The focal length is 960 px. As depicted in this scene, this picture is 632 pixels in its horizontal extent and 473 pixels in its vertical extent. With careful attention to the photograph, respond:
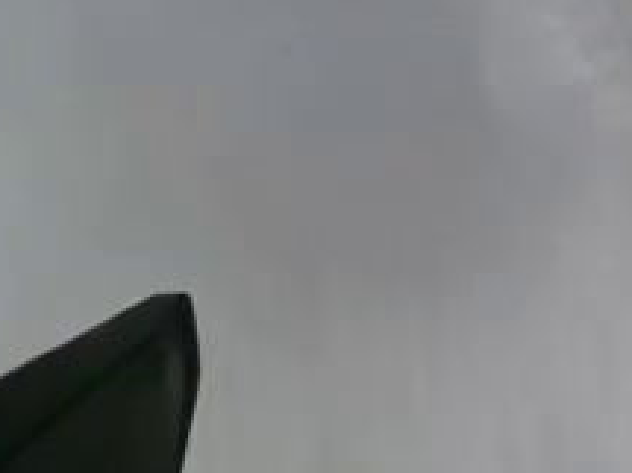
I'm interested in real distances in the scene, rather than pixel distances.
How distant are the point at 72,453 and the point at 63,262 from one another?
1.344 ft

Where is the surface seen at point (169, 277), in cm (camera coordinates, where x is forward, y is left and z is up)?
(45.7, 6.6, -1.8)

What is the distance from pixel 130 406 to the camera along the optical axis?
0.295 ft

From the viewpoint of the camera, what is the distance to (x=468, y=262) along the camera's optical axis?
0.416 m

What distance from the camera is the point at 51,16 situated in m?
0.551

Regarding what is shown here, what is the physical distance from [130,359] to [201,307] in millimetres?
358

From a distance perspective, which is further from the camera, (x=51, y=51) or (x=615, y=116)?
(x=51, y=51)

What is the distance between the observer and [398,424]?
1.298ft

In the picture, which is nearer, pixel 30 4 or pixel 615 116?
pixel 615 116

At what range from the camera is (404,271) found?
1.387ft

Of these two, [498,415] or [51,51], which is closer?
[498,415]

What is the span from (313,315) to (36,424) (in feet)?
1.152

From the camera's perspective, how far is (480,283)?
1.346 ft

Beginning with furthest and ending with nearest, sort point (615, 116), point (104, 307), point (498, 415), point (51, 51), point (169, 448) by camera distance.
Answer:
point (51, 51) > point (104, 307) > point (615, 116) > point (498, 415) > point (169, 448)

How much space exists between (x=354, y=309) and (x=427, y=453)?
7.1cm

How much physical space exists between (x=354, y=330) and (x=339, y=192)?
6.9cm

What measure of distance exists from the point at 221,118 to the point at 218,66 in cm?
3.3

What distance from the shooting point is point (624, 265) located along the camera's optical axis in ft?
1.295

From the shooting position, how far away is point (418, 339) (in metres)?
0.408

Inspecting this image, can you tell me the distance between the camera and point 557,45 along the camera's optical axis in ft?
1.474

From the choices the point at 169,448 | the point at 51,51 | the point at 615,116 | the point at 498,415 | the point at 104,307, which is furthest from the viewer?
the point at 51,51

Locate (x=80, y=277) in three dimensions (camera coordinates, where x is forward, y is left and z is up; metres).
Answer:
(0.470, 0.109, -0.019)

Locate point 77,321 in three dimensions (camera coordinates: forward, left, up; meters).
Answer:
(0.461, 0.108, -0.039)
